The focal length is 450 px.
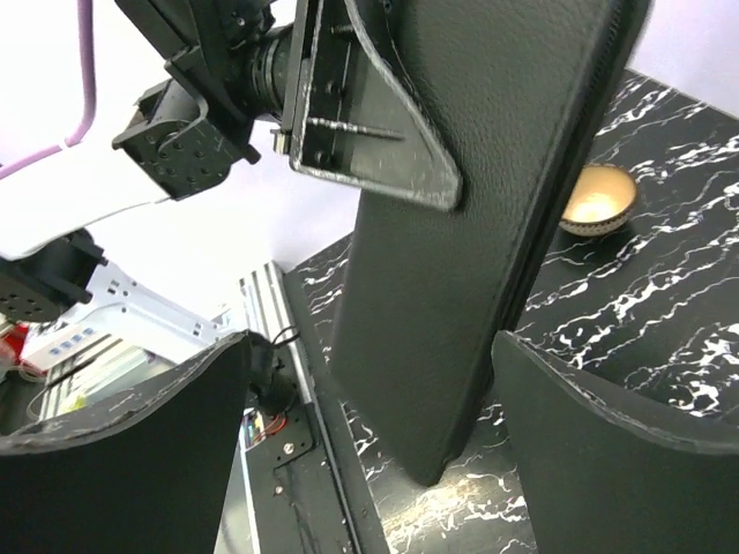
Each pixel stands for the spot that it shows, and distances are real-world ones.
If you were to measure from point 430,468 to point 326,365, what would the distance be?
0.52 metres

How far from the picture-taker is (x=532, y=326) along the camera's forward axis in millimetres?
597

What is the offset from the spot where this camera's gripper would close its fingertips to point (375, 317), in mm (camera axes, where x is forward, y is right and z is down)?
(67, 3, -2)

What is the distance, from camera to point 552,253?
2.127 feet

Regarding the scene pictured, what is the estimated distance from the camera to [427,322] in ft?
0.62

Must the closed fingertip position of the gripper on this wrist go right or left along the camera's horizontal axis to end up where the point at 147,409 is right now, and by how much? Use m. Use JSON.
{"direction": "left", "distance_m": 0.041}

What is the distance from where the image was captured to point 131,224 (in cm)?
75.8

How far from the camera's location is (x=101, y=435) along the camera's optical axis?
0.226 feet

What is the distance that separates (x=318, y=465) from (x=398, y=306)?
18.79 inches

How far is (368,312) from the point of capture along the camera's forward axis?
22.0 cm

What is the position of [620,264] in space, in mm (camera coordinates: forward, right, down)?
(594, 326, -23)

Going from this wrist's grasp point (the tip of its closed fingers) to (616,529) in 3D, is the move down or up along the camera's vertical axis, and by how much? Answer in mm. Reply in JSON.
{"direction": "down", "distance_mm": 21}

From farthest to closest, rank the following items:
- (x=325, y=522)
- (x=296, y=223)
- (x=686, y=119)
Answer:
(x=296, y=223), (x=686, y=119), (x=325, y=522)

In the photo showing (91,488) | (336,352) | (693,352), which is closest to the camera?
(91,488)

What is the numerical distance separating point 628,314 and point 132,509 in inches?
23.34

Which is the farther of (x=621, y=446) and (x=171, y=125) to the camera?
(x=171, y=125)

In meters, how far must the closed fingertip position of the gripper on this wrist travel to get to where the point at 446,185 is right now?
0.06

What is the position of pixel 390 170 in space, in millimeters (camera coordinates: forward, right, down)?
(187, 7, -46)

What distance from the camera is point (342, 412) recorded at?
0.65 m

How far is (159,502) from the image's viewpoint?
0.09m

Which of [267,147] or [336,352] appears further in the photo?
[267,147]

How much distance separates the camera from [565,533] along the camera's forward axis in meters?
0.09

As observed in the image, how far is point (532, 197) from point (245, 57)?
20.0 centimetres

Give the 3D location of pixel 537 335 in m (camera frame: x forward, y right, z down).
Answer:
(0.586, 0.212, 0.069)

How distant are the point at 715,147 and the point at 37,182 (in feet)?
2.64

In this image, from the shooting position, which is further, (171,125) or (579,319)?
(579,319)

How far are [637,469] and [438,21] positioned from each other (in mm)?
162
